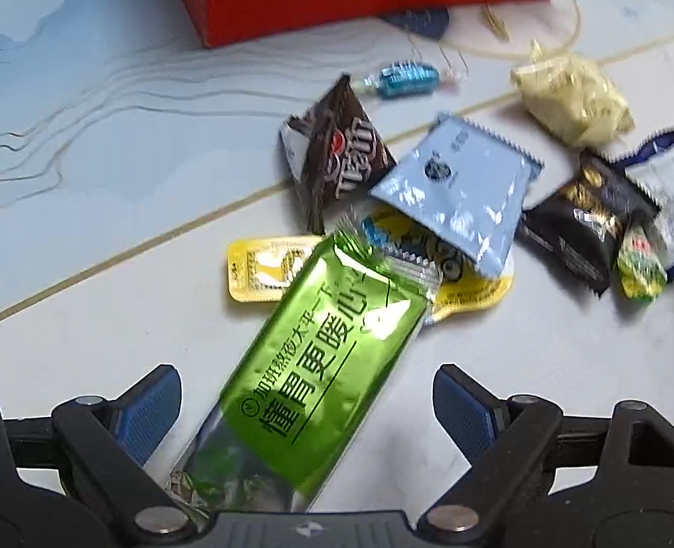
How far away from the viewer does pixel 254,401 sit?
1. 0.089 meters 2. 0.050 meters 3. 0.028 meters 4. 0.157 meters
4. 0.157 meters

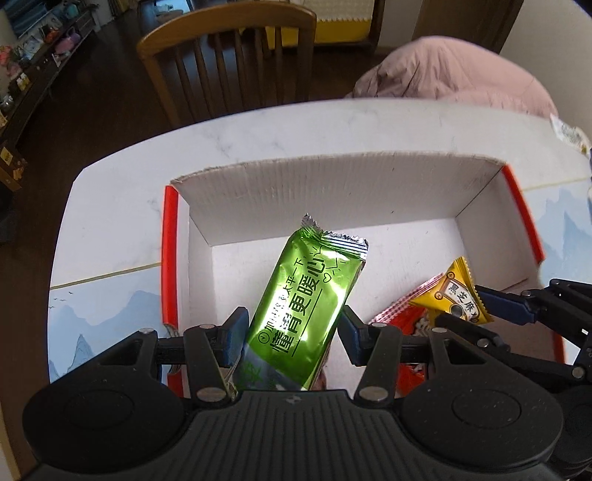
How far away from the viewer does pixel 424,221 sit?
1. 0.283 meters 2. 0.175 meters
1. 0.283 meters

